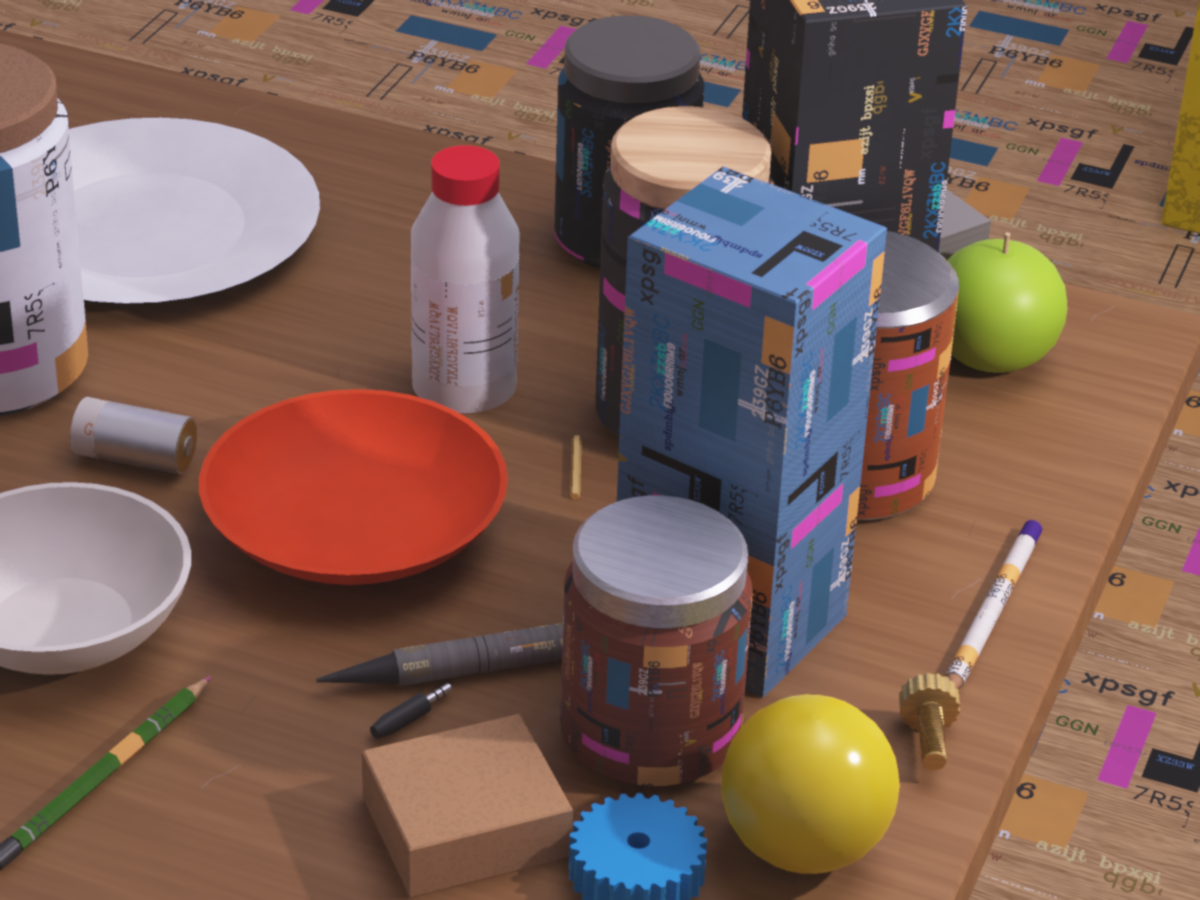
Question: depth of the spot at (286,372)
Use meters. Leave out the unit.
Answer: 1.37

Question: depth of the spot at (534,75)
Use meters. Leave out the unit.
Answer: 3.53

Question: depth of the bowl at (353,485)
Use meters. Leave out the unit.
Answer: 1.29

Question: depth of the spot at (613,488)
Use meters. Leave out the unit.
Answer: 1.30

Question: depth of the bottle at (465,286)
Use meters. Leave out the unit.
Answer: 1.31

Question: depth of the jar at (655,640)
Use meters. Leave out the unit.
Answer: 1.10

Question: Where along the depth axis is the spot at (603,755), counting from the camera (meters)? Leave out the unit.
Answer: 1.14

